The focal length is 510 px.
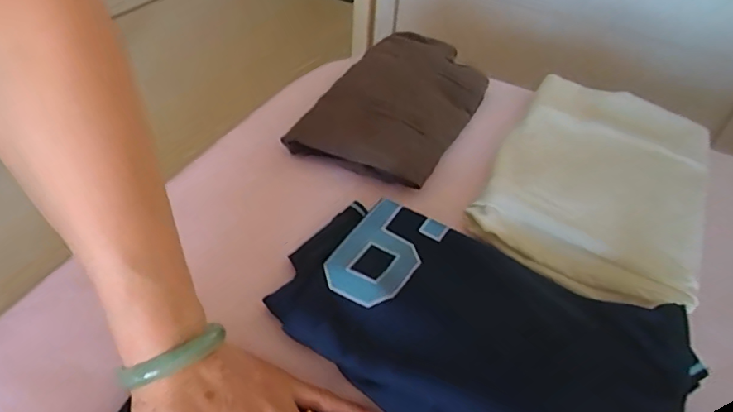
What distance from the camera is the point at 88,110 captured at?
24.2 cm

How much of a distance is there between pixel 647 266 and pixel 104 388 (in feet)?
1.356

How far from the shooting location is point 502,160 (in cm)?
50.9

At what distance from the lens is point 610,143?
0.532 meters

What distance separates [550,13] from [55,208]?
1.008 metres

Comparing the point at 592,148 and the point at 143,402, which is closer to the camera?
the point at 143,402

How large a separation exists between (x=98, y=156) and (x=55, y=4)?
0.229 ft

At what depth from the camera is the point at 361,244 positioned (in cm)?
39.0

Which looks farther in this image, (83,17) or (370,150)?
(370,150)

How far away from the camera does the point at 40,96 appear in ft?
0.750

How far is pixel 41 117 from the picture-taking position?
0.761 feet

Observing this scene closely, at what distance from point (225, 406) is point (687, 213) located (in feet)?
1.377

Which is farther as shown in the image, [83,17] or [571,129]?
[571,129]

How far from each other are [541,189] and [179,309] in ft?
1.053

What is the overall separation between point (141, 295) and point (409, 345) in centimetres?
16.6

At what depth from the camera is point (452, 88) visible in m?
0.574

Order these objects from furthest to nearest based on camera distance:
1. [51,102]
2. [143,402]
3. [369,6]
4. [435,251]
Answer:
[369,6]
[435,251]
[143,402]
[51,102]

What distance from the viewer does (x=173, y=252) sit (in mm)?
295

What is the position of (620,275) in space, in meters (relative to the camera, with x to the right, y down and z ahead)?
(0.204, 0.056, 0.405)

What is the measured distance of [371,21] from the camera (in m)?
1.108

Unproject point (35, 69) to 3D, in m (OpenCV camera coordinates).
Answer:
(-0.147, -0.061, 0.225)

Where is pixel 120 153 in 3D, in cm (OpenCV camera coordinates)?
(-12.5, -2.7, 25.6)

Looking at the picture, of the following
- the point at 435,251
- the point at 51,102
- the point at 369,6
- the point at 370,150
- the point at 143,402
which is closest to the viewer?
the point at 51,102
